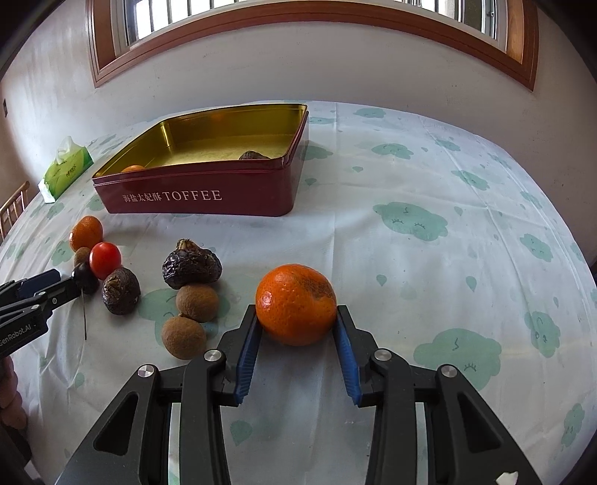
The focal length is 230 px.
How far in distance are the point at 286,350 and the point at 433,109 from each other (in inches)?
26.56

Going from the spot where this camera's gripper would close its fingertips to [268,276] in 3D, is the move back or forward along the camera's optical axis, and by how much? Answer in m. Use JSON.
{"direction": "back", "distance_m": 0.019}

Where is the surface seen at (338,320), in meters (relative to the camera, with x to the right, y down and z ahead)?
(0.020, 0.031, 0.104)

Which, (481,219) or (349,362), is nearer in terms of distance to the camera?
(349,362)

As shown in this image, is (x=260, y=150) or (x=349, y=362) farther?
(x=260, y=150)

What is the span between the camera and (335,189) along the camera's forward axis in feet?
0.68

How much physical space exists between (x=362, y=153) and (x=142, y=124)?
59.7 centimetres

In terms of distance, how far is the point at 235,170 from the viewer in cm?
15.6

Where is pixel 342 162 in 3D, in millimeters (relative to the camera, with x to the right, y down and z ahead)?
(51, -102, 243)

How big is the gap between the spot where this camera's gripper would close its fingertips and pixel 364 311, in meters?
0.04

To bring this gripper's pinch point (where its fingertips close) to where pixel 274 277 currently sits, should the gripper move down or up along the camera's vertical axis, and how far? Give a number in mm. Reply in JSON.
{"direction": "up", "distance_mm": 26}

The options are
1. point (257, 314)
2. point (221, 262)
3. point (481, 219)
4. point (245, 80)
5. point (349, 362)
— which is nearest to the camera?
point (349, 362)

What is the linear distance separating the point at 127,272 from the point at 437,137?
0.48 metres

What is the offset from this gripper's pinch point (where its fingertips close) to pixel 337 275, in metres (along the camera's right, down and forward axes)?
(0.025, -0.022, 0.018)

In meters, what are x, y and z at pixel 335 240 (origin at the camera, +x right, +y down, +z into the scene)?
(0.028, -0.009, 0.167)

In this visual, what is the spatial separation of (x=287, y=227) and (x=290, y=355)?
3.85 inches

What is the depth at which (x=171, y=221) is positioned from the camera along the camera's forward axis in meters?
0.19

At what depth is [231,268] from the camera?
0.504 feet

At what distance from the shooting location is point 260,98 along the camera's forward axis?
534 mm

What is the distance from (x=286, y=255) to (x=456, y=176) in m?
0.25

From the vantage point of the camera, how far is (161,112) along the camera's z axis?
0.58 meters

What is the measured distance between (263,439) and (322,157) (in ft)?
0.87

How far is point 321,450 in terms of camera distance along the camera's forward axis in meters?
0.08

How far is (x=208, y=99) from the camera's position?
546mm

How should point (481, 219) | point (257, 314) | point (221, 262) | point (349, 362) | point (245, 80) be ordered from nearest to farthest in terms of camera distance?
point (349, 362) < point (257, 314) < point (221, 262) < point (481, 219) < point (245, 80)

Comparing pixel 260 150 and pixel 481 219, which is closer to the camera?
pixel 481 219

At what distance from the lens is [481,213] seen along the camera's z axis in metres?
0.19
